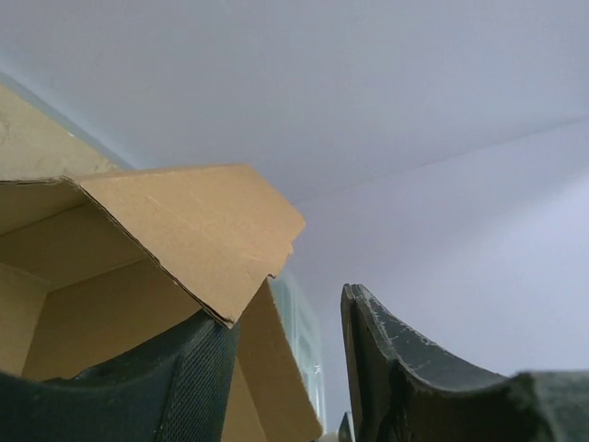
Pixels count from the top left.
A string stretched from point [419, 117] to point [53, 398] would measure 77.9 centimeters.
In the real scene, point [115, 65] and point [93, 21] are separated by 6.8 centimeters, point to point.
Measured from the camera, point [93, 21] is 49.0 centimeters away.
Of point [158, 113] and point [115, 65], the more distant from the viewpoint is point [158, 113].
